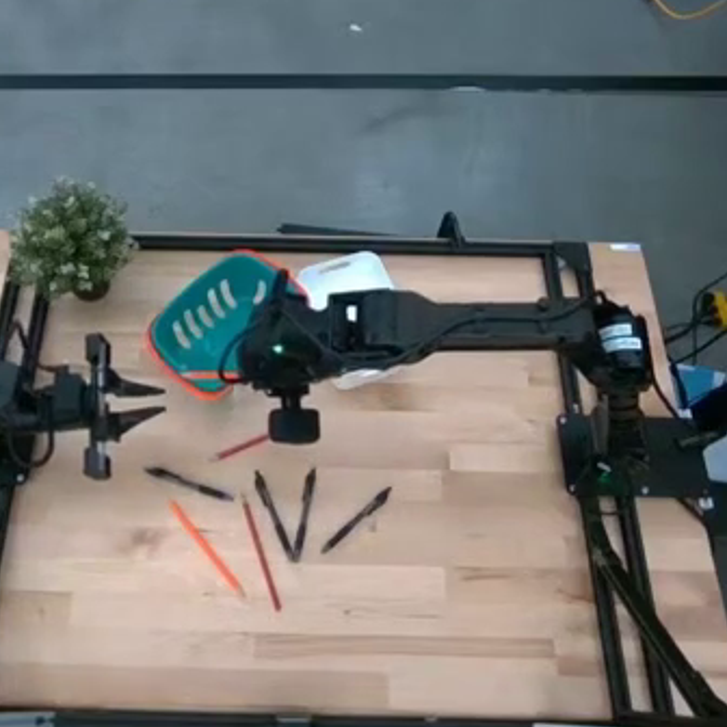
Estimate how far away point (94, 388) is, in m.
0.865
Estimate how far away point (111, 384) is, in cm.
85.9
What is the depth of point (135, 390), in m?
0.867
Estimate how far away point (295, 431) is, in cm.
81.4
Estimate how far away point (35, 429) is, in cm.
86.0
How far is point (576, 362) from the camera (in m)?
0.691
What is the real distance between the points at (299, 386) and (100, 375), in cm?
25.6
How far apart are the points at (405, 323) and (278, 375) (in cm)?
17.1
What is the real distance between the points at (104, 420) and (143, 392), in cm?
6.2
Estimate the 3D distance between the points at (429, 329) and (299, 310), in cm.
13.0
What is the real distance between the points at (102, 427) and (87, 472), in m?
0.058
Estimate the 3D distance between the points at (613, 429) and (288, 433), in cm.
42.3
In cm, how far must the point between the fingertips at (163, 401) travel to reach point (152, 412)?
2.1
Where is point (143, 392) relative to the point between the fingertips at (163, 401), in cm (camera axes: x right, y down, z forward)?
-2.4, -1.1, -0.1
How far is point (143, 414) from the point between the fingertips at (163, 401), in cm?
3.0
